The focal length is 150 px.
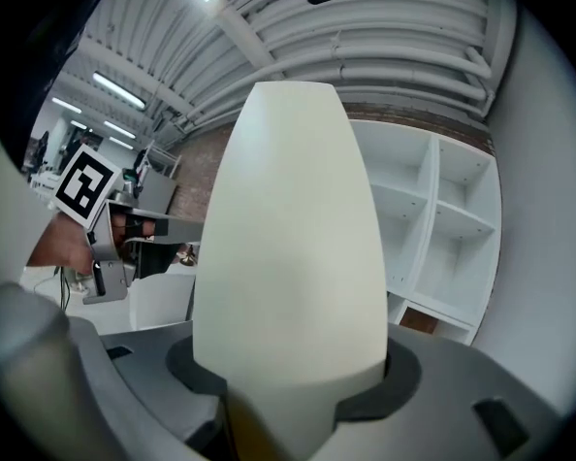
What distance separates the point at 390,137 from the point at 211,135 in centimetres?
230.5

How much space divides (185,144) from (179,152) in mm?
210

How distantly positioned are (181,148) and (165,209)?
1.564 metres

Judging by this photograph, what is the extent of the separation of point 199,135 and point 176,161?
0.628 metres

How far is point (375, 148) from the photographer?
0.626m

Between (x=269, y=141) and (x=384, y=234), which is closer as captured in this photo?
(x=269, y=141)

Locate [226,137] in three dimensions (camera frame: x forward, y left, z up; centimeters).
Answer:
(160.4, 77.8, 117.5)

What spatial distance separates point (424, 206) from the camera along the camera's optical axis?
38.6 centimetres

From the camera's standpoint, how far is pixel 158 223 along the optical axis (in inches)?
4.63

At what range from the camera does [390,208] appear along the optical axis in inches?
21.04

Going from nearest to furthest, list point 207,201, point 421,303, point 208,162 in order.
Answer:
point 421,303 → point 207,201 → point 208,162

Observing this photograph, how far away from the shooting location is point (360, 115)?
0.898m

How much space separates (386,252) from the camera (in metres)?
0.581

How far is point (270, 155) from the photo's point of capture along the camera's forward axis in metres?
0.078

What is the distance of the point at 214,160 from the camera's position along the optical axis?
1562mm

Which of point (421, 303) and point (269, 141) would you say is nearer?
point (269, 141)

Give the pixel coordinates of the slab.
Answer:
(292, 240)

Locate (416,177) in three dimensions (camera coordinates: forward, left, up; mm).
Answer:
(581, -655, 279)
